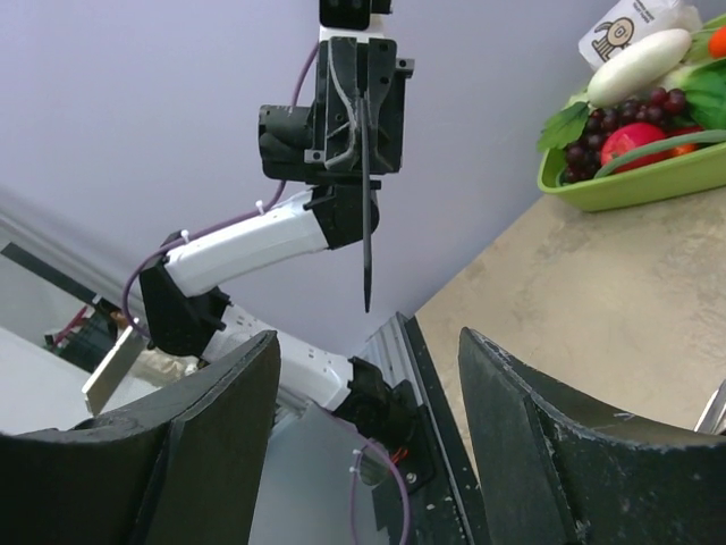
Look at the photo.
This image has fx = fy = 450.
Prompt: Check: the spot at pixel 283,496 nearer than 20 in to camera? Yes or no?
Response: no

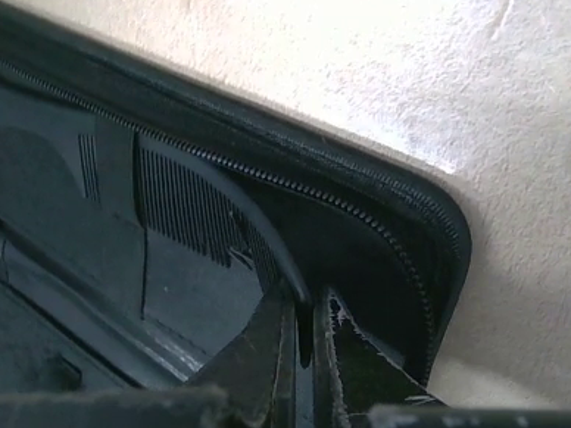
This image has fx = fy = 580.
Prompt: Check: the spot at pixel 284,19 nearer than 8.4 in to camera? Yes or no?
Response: yes

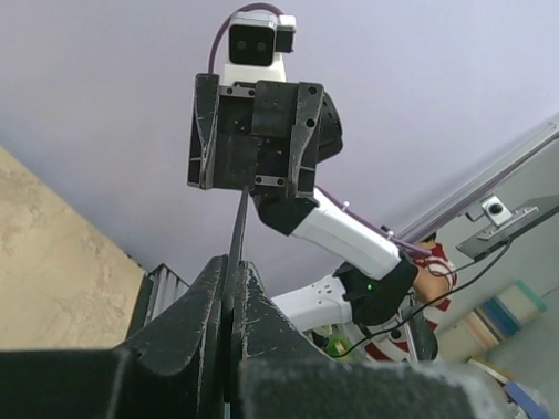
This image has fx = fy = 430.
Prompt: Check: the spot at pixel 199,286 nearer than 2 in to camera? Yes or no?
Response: no

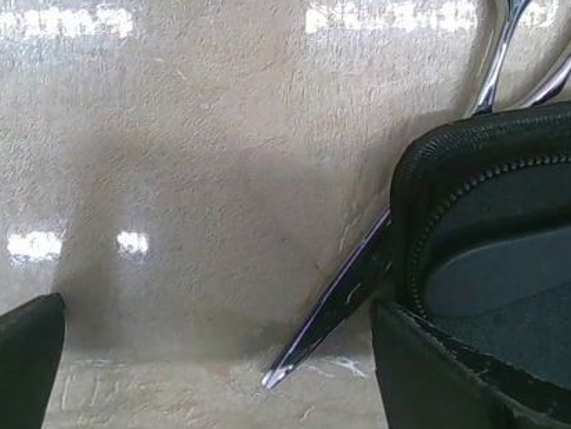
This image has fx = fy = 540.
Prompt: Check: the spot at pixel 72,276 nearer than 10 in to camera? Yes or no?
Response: yes

